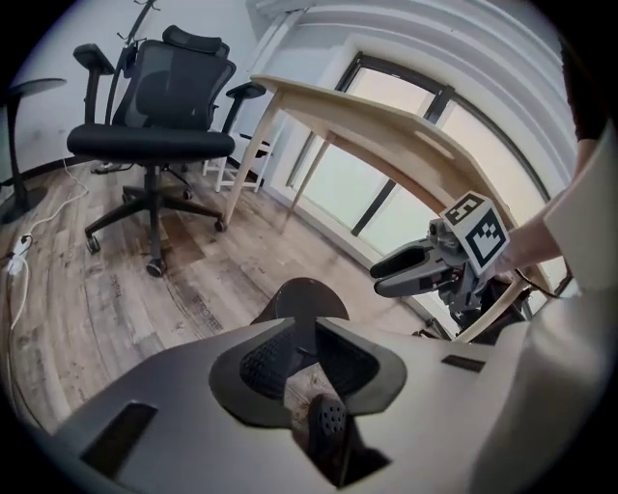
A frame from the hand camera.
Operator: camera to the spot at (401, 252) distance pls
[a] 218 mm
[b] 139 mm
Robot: a
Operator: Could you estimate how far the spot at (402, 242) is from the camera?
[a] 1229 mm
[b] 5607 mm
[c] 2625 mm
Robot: a
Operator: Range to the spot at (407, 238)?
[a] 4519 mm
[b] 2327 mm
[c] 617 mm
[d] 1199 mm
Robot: d
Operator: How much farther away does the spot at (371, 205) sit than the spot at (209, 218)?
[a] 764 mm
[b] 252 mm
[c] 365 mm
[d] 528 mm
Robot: d
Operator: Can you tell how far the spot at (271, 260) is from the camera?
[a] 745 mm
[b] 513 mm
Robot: a
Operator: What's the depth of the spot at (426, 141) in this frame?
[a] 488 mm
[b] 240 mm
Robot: b
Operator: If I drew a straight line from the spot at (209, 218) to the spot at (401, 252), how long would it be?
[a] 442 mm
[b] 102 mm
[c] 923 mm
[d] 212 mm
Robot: c
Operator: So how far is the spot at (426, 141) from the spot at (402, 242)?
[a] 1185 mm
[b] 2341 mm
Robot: a
